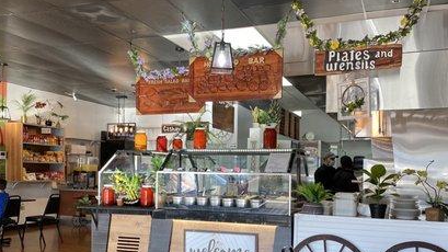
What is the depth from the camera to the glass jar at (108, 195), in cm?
575.0
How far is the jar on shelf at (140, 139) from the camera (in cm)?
612.5
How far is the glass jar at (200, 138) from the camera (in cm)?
546.5
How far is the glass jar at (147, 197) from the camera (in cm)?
546.5
